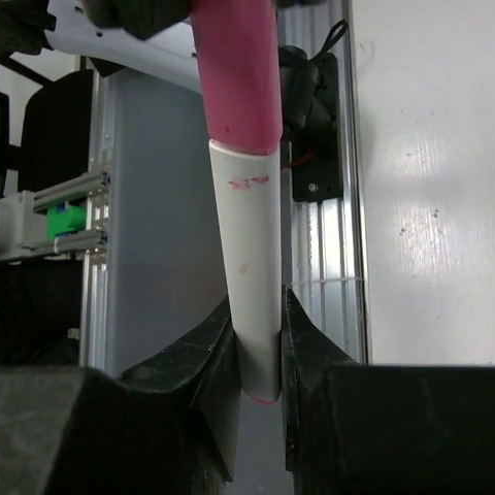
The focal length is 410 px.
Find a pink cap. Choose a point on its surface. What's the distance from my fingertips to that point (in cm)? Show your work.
Where the fingertips would meet: pixel (262, 296), depth ≈ 14.9 cm
Pink cap: pixel (235, 31), depth ≈ 5.5 cm
Ahead = object depth - fingertip depth = 5.5 - 14.9 = -9.4 cm
Right of the fingertips ≈ 0.0 cm
Down from the fingertips ≈ -4.8 cm
Straight-line distance = sqrt(ahead^2 + right^2 + down^2) = sqrt((-9.4)^2 + 0.0^2 + (-4.8)^2) = 10.6 cm
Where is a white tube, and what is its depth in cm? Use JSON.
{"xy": [246, 179], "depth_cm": 6.9}
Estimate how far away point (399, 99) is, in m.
0.493
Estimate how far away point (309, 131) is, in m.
0.490
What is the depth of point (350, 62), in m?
0.535
